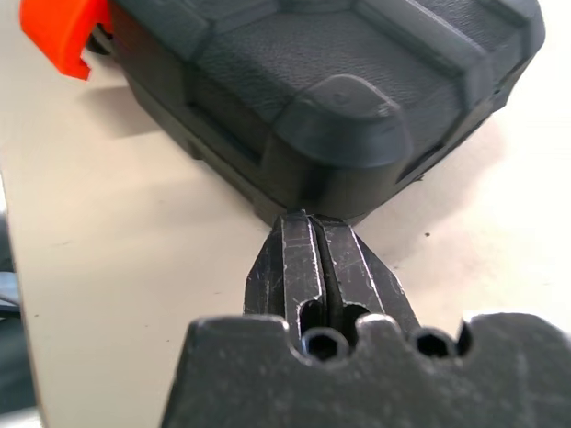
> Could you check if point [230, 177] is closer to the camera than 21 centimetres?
Yes.
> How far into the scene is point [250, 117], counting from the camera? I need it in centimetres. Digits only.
11.0
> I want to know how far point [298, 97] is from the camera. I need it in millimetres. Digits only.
100
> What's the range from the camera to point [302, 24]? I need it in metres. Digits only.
0.107
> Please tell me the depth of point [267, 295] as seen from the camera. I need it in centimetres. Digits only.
6.6
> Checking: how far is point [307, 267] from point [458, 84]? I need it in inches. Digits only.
3.4
